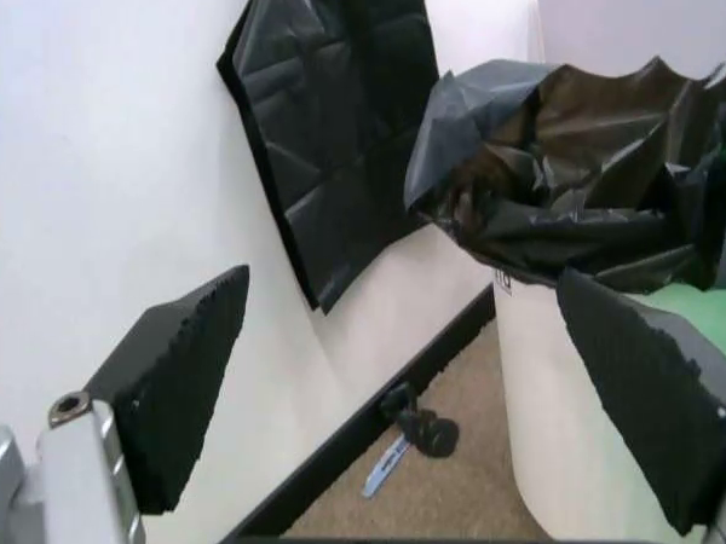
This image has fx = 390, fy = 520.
Estimate, in the real 3D scene, the distance from the point at (335, 495) to the point at (90, 174). Answer in centimetres.
43.9 cm
Estimate, in the real 3D scene, the distance from the point at (41, 70) to the point at (335, 359). Answer in centimetres.
42.1 cm
Estimate, in the real 3D scene, the distance from the point at (107, 302) to the point at (165, 116). Answer in centimetres.
16.8 cm
The point at (335, 359) vs the point at (90, 174): is the first one farther from the camera?
yes
Depth ordering question: the point at (41, 70) in front of the point at (226, 133) relative to the camera?
yes
how far away is the point at (335, 495) from the camera in this shot
Answer in centimetres.
57.6 cm
Could you check if the point at (107, 302) is closer to the camera than 110 cm?
yes
